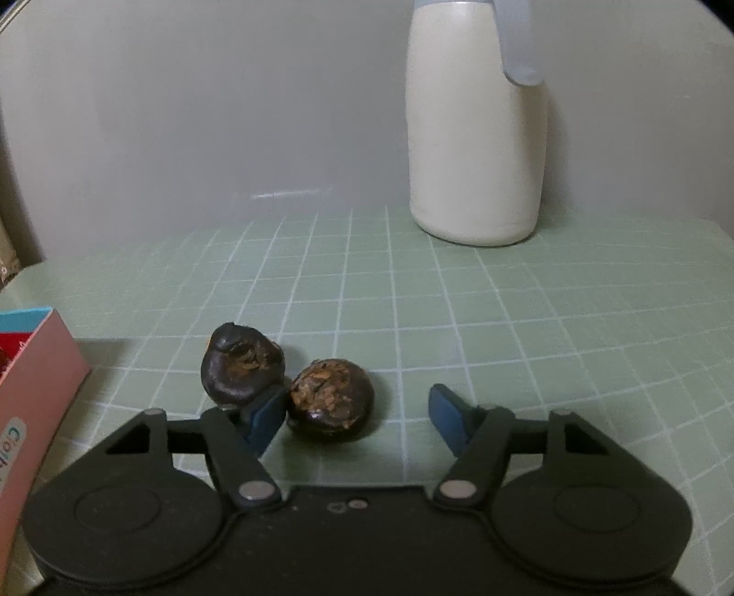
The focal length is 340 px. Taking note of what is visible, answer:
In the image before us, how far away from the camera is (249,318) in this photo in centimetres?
23.2

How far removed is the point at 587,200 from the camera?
355mm

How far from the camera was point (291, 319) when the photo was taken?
0.743 ft

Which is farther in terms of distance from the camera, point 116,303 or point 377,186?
point 377,186

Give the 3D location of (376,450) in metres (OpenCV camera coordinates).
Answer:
(0.009, 0.062, 0.144)

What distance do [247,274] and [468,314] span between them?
0.595 feet

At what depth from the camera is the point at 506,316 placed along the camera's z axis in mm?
208

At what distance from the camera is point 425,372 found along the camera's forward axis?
0.588 ft

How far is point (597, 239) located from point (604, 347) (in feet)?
0.557

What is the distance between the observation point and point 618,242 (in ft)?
0.900

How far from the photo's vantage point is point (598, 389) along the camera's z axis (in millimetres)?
151

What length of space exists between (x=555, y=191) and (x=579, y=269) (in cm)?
17.1

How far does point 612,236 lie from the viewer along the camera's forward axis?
11.23 inches

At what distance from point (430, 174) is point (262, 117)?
215 millimetres

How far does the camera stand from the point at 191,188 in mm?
391

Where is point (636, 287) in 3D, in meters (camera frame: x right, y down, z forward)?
(0.235, -0.021, 0.216)

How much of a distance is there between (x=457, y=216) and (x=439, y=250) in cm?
3.4

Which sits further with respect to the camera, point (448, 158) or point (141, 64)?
point (141, 64)

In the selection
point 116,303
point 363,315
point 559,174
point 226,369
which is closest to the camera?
point 226,369

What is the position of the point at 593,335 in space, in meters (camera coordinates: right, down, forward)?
(0.153, 0.015, 0.183)

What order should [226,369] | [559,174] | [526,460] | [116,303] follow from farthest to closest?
[559,174] > [116,303] > [226,369] > [526,460]

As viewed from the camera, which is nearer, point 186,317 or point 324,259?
point 186,317

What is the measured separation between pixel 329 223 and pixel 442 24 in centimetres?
22.6
